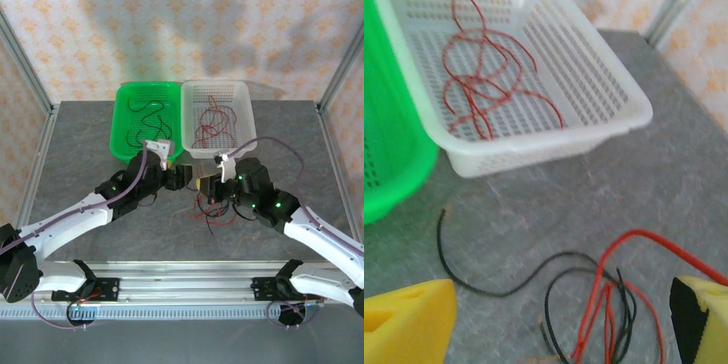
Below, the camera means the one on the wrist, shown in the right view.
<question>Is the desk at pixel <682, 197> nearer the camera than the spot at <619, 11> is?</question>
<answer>Yes</answer>
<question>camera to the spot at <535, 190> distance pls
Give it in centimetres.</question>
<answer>36.9 centimetres</answer>
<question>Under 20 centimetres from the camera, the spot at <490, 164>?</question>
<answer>No</answer>
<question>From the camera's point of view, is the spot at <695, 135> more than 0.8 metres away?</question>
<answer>No</answer>
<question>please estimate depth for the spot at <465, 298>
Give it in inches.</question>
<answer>11.0 inches</answer>
